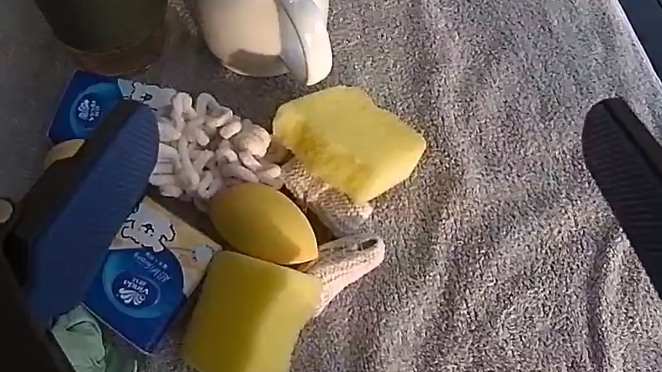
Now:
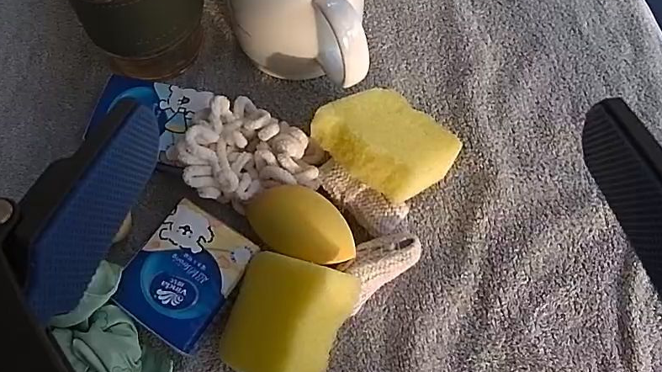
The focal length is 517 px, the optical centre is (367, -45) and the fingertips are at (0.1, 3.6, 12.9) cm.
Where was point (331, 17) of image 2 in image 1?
[293, 13]
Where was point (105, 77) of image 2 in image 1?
[69, 73]
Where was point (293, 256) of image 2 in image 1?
[255, 256]
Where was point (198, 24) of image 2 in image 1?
[162, 20]
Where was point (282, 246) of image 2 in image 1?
[244, 245]
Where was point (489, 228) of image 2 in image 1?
[454, 229]
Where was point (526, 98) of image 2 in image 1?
[494, 96]
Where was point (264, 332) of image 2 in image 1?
[226, 332]
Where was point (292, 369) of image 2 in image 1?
[254, 371]
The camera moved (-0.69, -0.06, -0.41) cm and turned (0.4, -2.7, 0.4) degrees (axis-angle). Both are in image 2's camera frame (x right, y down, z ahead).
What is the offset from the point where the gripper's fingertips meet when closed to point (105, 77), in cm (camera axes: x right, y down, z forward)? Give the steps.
Match in image 1: (69, 73)
Lens distortion: too large to triangulate
Depth: about 32.0 cm
Right of the camera: about -18.3 cm
Down from the camera: about 8.5 cm
Offset = (right, down, depth) - fingertips = (-18.3, 8.5, 32.0) - (0.1, 3.6, 12.9) = (-18.4, 4.9, 19.1) cm
Would the fingertips close on that exact spot? no
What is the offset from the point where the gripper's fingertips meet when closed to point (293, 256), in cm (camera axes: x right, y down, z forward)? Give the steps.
Match in image 1: (255, 256)
Lens distortion: too large to triangulate
Depth: about 22.2 cm
Right of the camera: about -3.6 cm
Down from the camera: about 14.8 cm
Offset = (right, down, depth) - fingertips = (-3.6, 14.8, 22.2) - (0.1, 3.6, 12.9) = (-3.7, 11.2, 9.3) cm
Would the fingertips close on that exact spot? no
